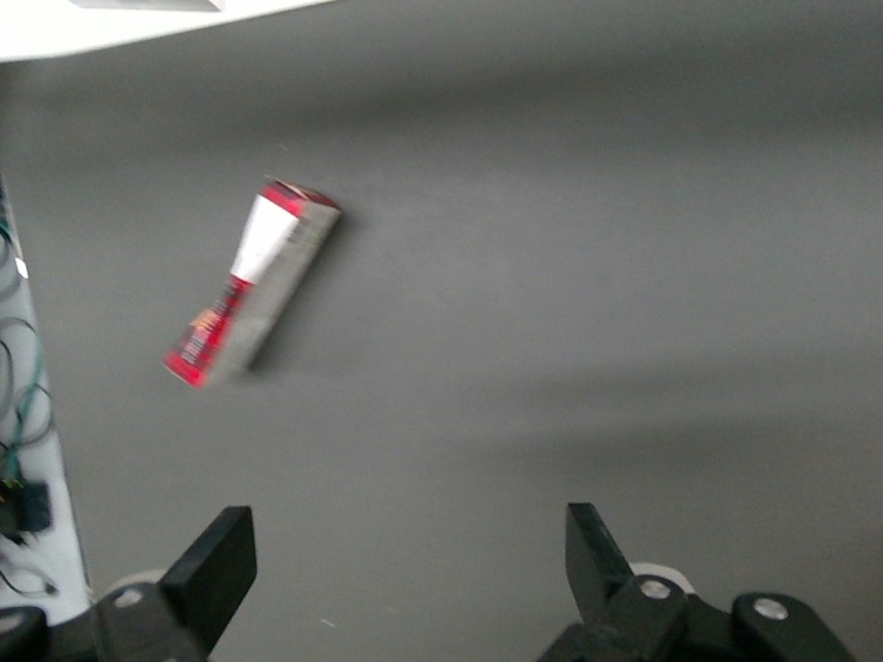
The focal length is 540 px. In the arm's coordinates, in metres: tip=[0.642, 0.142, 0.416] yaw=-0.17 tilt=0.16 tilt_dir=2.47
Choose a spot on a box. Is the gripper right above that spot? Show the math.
Box: at (251, 284)
Where the gripper would land: (487, 353)
Offset right in the picture: about -0.210 m
Offset up in the picture: about 0.073 m
Picture right, in the arm's axes = (cos(yaw), sin(yaw)) = (cos(-0.17), sin(-0.17)) = (0.986, -0.169)
Picture up, in the arm's axes = (-sin(yaw), cos(yaw)) = (0.169, 0.986)
Move = offset right * picture right + offset up * picture up = -0.210 * (0.986, -0.169) + 0.073 * (0.169, 0.986) = (-0.195, 0.107) m
New position = tip + move = (0.642, 0.142) + (-0.195, 0.107) = (0.447, 0.249) m
Distance to move = sqrt((-0.195)^2 + 0.107^2) = 0.222 m
Lined up (within 0.02 m)? 0.222 >= 0.02, so no
